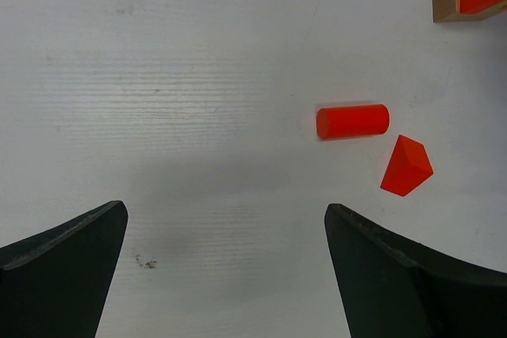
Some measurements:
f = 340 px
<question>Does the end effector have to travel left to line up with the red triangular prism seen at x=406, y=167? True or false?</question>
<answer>False.</answer>
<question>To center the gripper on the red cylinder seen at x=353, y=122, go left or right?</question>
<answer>right</answer>
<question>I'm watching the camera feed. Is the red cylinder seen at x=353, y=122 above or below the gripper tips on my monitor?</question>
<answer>Above.</answer>
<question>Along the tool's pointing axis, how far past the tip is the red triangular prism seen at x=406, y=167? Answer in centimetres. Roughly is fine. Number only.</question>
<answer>9</answer>
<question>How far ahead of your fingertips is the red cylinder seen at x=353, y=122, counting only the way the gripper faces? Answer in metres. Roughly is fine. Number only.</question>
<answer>0.11</answer>
